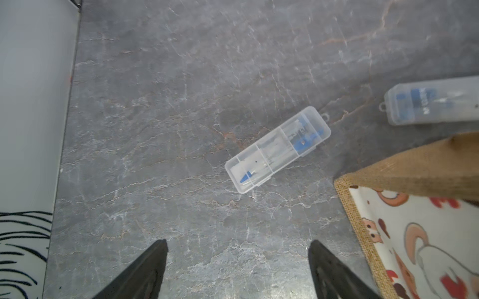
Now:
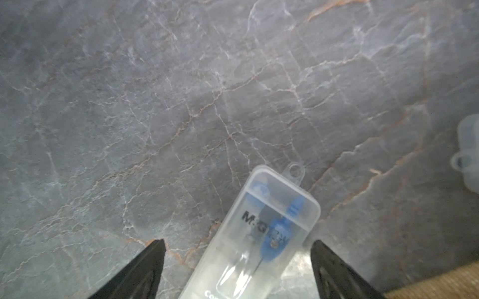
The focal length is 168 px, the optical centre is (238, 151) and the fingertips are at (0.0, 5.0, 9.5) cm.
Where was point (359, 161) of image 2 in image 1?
[338, 106]
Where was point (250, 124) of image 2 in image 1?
[287, 83]
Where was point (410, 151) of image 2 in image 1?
[362, 104]
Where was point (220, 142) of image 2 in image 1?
[272, 89]
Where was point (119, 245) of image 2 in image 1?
[208, 133]
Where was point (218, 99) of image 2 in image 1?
[274, 71]
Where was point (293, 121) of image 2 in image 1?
[308, 84]
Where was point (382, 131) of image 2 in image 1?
[349, 93]
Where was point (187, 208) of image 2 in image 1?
[249, 118]
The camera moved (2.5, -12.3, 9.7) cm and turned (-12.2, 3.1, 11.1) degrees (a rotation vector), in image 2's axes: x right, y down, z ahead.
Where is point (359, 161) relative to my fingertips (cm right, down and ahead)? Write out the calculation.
In image 1: (338, 106)
Lens distortion: small
Corrected for the turn = (338, 106) rotated by (12.2, -3.1, -11.1) degrees = (320, 47)
Shift in y = 47 - 161 = -114 px
Pixels from centre = 47 - 151 = -104 px
Depth = (focal length × move down - pixels from centre × move ahead) / shift = (168 × (-12.3) - (-104) × 9.7) / (-114) = (-2066.4 - (-1008.8)) / (-114) = -1057.6 / (-114) = 9.3 cm
Right of the camera = (x - centre x) × depth / focal length = (359 - 238) × 9.3 / 168 = 6.7 cm
Down from the camera = (y - centre y) × depth / focal length = (161 - 151) × 9.3 / 168 = 0.6 cm
Offset = (right, down, depth) - fingertips = (6.7, 0.6, 9.3) - (0.0, 5.0, 9.5) = (6.7, -4.4, -0.2) cm
Would closing now pinch that exact spot? no
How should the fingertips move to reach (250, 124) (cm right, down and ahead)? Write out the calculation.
In image 1: (287, 83)
Lens distortion: small, but non-square pixels can throw off triangulation
Estimated depth ≈ 10.3 cm
Right of the camera ≈ 0.7 cm
Down from the camera ≈ -1.5 cm
Offset = (right, down, depth) - fingertips = (0.7, -1.5, 10.3) - (0.0, 5.0, 9.5) = (0.7, -6.5, 0.8) cm
Would closing now pinch that exact spot? no
